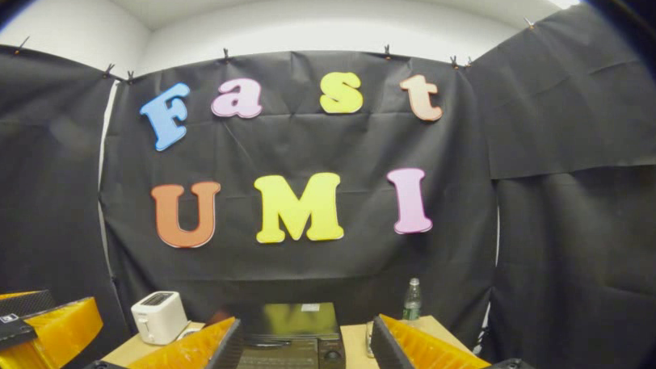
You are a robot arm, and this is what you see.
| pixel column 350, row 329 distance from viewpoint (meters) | 0.781 |
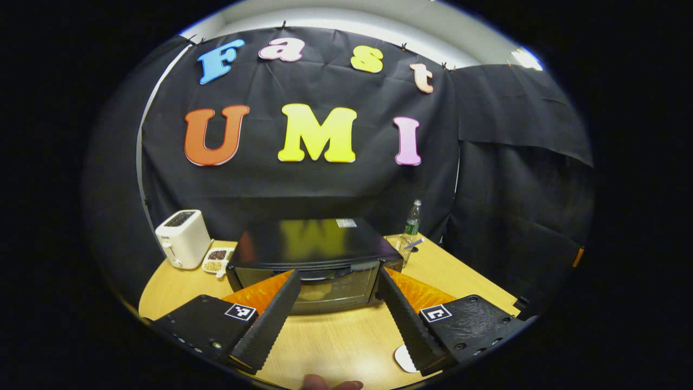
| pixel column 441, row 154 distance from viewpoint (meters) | 0.828 |
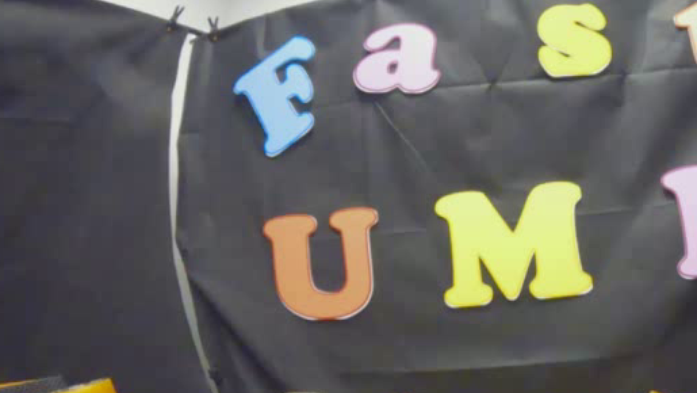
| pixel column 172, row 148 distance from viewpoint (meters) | 1.156 |
